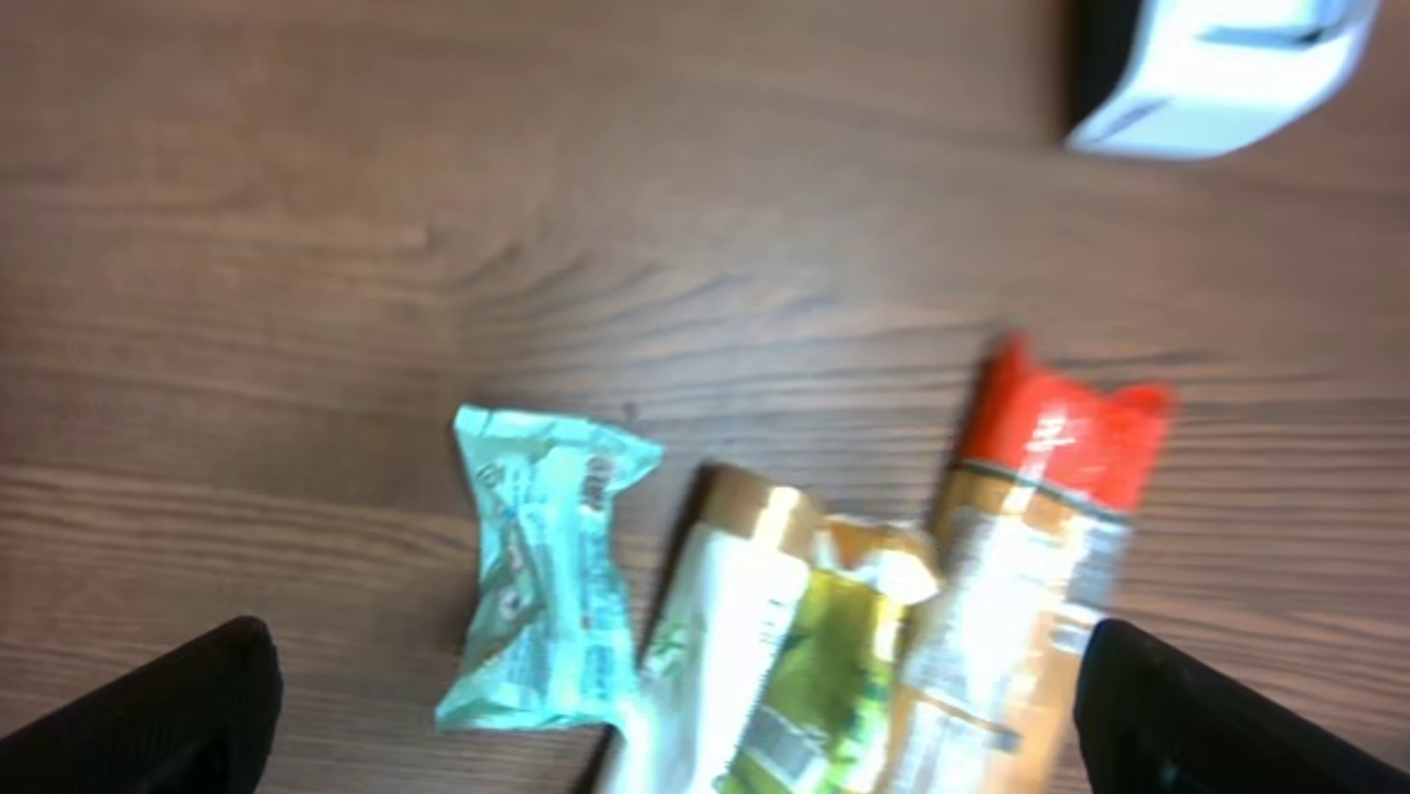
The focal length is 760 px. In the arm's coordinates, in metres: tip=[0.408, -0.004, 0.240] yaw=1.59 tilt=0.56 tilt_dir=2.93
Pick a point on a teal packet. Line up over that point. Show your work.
Teal packet: at (551, 462)
Going straight down, the gripper lands at: (588, 523)
Gap right in the image ≈ -0.015 m
Gap up in the image ≈ 0.023 m
Image right, in the arm's axes = (cos(yaw), sin(yaw)) = (cos(1.59), sin(1.59)) = (-0.019, 1.000)
Image up, in the arm's axes = (-sin(yaw), cos(yaw)) = (-1.000, -0.019)
Move = gap right × image right + gap up × image up = -0.015 × (-0.019, 1.000) + 0.023 × (-1.000, -0.019) = (-0.023, -0.015) m
Goal = tip + move = (0.408, -0.004) + (-0.023, -0.015) = (0.385, -0.019) m
Length of the move = √((-0.023)² + (-0.015)²) = 0.027 m
Already lined up (within 0.02 m)? 0.027 ≥ 0.02, so no
